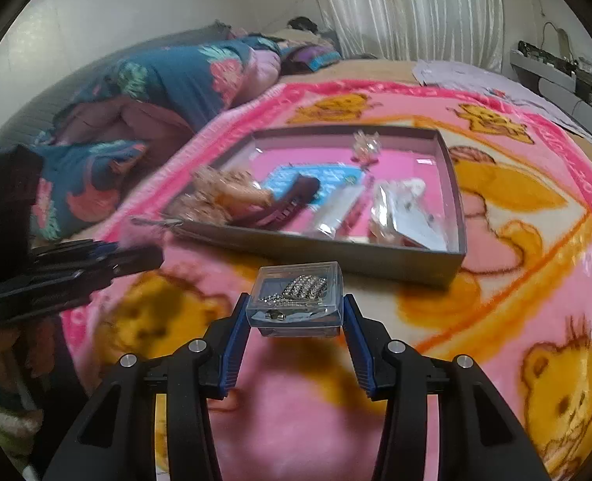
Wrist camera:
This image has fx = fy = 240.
I need the actual distance from the blue flowery quilt at (170,78) to the small pink sparkly charm at (363,148), not the on-screen one. Measure in cm.
Answer:
Estimated: 47.4 centimetres.
I need the actual distance from point (262,114) to point (341,90), not the on-screen one. Measure in cm.
Answer:
Estimated: 24.0 centimetres.
I need the actual distance from point (308,315) to point (153,140), not the on-screen one. Measure in cm.
Answer:
Estimated: 61.6 centimetres.
I need the actual distance from point (347,69) to point (384,239), not the on-screen one. Measure in cm.
Answer:
Estimated: 119.9 centimetres.
Tell me how much more distant the blue flowery quilt at (170,78) is than the small pink sparkly charm at (363,148). Measure in cm.
Answer:
The blue flowery quilt at (170,78) is farther by 11.9 centimetres.
